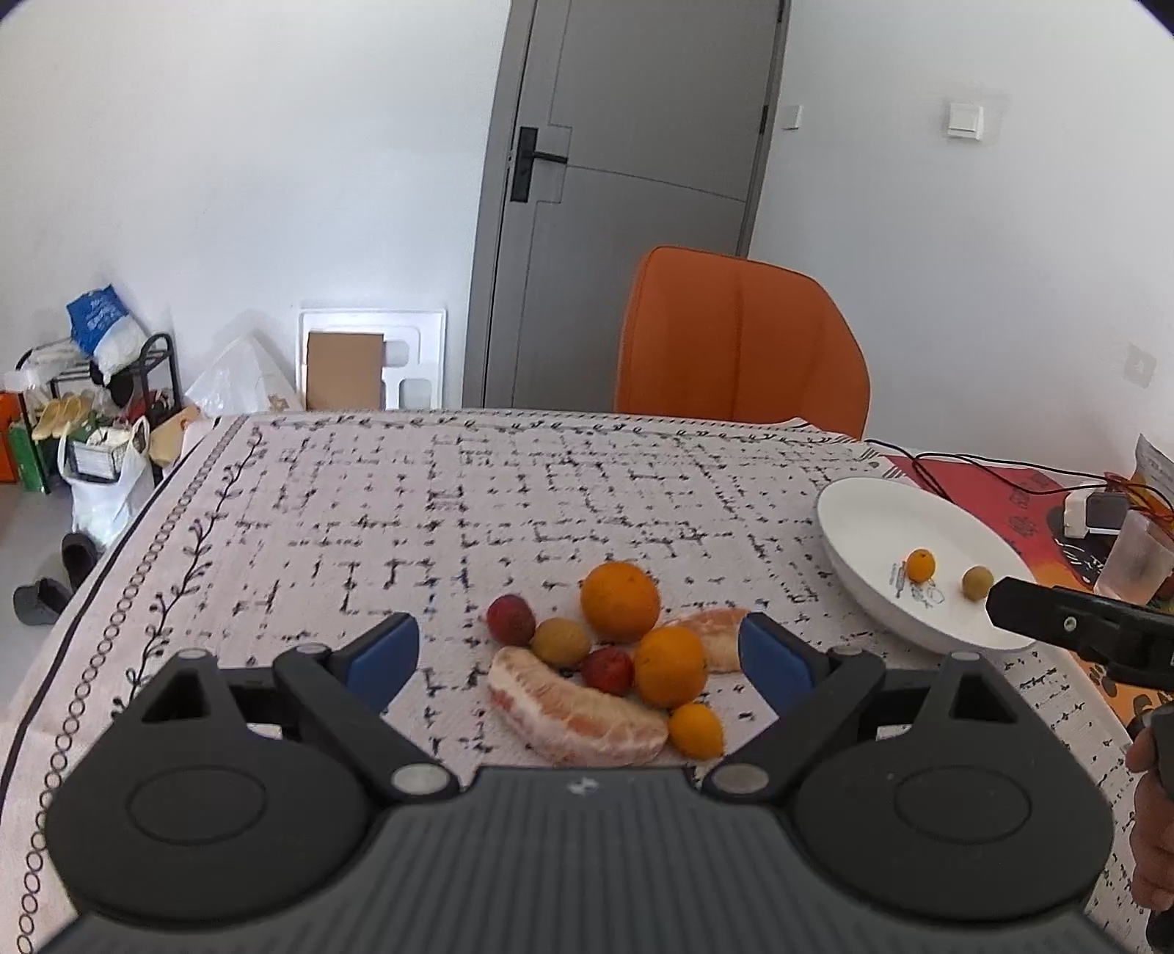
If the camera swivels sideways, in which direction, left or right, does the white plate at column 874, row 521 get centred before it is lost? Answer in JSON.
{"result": "right"}
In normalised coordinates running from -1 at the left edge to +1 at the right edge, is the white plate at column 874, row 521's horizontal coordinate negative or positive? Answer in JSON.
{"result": "positive"}
